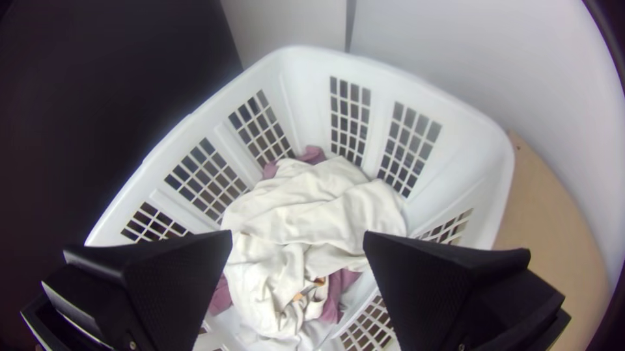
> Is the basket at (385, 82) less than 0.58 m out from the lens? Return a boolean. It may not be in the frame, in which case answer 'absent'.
True
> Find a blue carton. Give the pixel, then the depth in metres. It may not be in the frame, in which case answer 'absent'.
absent
